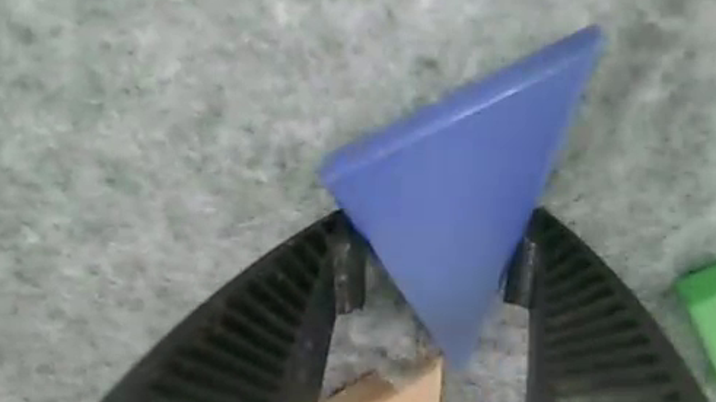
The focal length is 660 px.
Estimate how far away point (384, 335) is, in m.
0.134
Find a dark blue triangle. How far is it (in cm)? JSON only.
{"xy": [457, 178], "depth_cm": 11.3}
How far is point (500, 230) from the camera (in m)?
0.119
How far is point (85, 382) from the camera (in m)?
0.136
